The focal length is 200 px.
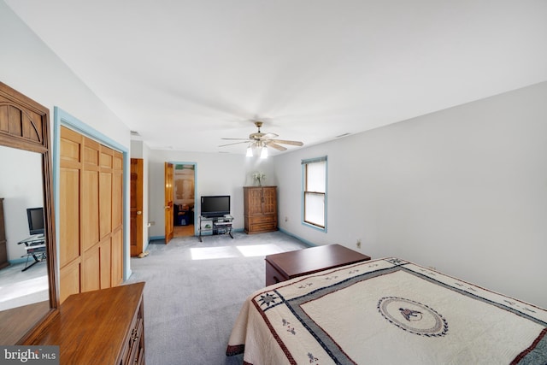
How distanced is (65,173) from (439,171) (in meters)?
3.78

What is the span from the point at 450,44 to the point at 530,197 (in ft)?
5.49

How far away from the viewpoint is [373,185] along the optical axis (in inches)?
129

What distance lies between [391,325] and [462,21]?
1.79 m

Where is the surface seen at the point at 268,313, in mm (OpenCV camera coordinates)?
(-32, 883, 1327)

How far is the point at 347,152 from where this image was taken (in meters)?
3.79

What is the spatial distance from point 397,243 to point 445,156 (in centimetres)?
136

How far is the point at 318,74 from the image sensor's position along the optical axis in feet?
5.18

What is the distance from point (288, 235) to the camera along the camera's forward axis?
18.5ft

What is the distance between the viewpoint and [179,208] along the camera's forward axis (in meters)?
7.23

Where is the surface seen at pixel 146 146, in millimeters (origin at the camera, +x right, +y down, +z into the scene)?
(-2898, -820, 4488)

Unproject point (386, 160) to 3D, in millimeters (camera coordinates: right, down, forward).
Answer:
(1763, -346, 3061)

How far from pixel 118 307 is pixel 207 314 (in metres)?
1.34

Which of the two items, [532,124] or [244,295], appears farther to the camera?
[244,295]

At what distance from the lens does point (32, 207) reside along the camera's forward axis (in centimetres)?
104

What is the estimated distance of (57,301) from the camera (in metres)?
1.16

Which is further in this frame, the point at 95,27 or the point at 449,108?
the point at 449,108

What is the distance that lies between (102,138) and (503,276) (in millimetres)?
4337

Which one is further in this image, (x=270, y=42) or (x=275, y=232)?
(x=275, y=232)

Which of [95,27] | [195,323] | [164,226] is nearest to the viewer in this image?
[95,27]

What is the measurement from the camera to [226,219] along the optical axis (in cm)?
557

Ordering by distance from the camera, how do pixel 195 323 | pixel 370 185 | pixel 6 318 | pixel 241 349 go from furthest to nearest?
pixel 370 185, pixel 195 323, pixel 241 349, pixel 6 318

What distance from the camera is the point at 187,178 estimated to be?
7844 millimetres
